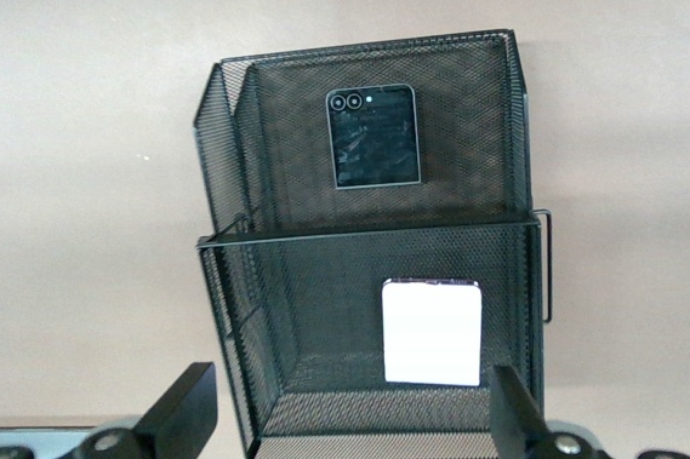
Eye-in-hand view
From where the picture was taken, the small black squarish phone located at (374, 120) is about 0.38 m away.
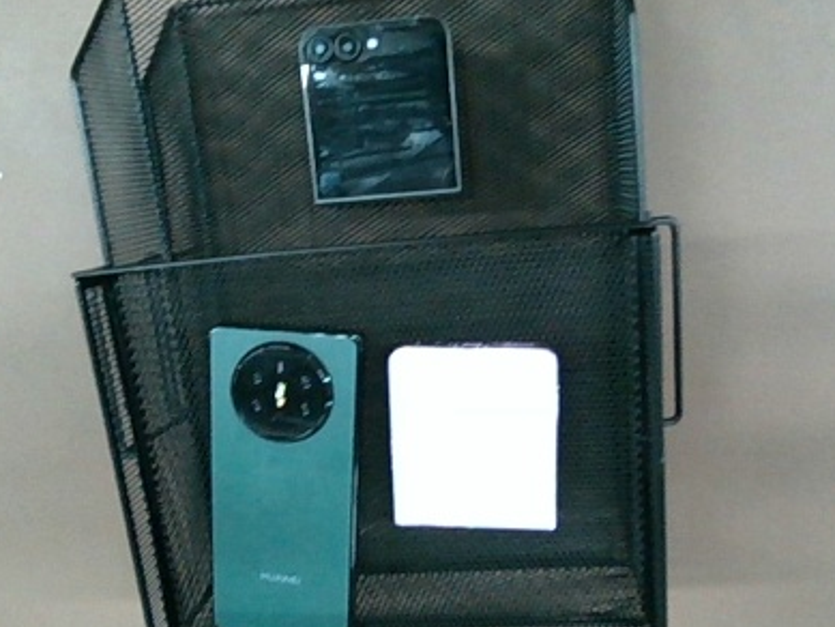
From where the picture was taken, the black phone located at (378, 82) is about 0.39 m away.
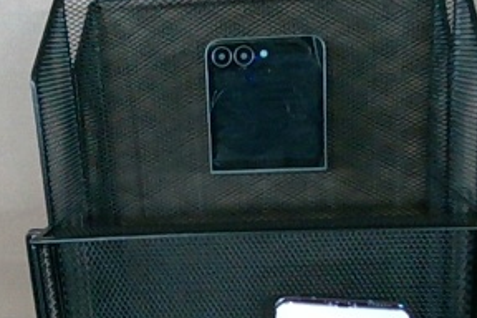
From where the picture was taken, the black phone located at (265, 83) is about 0.39 m away.
